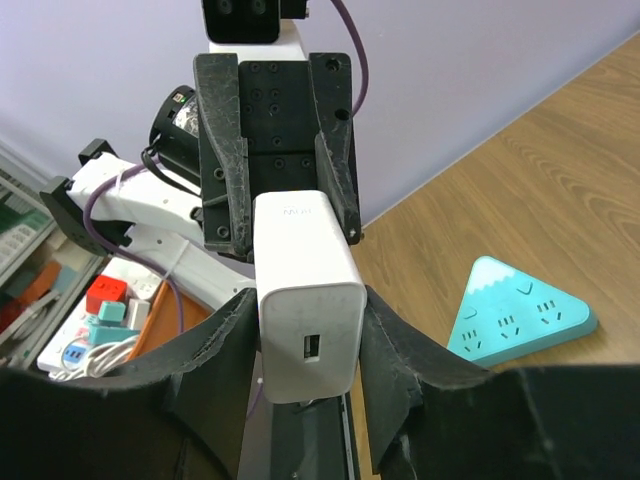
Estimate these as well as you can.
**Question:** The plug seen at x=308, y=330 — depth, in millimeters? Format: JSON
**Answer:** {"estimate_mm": 116}

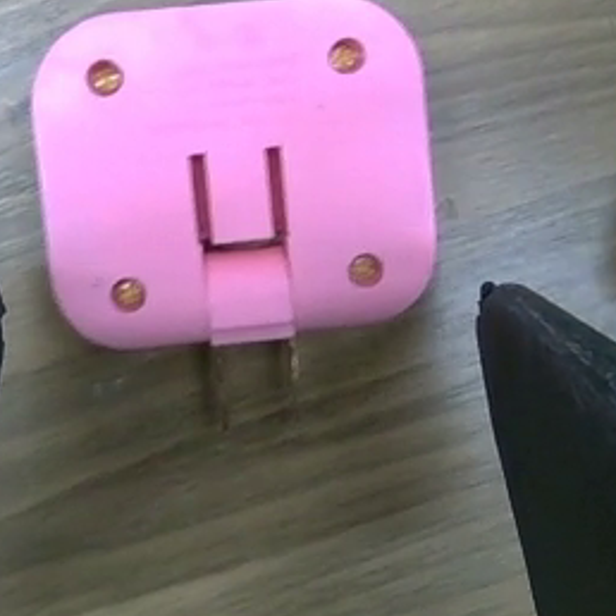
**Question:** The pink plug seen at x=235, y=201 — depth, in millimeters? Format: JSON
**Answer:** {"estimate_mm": 153}

